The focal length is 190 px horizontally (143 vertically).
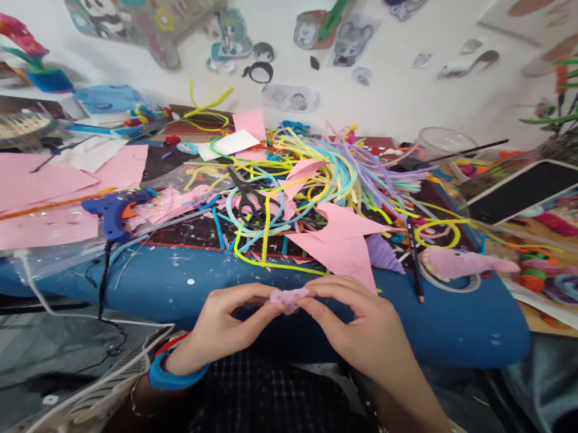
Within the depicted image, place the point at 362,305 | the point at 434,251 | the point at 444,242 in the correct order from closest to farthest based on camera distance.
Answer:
the point at 362,305 < the point at 434,251 < the point at 444,242

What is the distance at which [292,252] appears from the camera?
29.3 cm

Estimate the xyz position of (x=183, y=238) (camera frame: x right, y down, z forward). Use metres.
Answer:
(-0.166, 0.047, 0.274)

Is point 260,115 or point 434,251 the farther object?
point 260,115

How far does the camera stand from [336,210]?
0.34 meters

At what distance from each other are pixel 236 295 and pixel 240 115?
517 mm

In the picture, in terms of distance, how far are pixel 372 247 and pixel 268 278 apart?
176mm

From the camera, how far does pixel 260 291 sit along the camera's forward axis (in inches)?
7.20

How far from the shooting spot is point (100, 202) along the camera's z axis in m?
0.25

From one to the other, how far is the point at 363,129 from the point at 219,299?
27.18 inches

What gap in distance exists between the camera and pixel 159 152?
0.39 metres

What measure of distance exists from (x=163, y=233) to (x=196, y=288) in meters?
0.13

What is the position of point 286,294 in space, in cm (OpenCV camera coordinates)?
(-0.3, 10.0, 18.1)

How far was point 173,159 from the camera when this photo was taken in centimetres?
38.4

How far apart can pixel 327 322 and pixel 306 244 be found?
5.44 inches

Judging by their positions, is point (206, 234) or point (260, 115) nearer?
point (206, 234)

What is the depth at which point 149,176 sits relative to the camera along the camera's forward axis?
0.35 metres

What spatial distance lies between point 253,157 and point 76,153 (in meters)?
0.36

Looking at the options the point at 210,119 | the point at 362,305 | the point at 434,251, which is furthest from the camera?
the point at 210,119

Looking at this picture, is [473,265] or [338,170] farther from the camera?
[338,170]

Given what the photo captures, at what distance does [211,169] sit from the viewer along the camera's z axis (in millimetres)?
372

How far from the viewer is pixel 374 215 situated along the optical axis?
1.272 ft

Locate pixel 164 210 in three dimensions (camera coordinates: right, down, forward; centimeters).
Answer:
(-20.8, -1.4, 29.0)
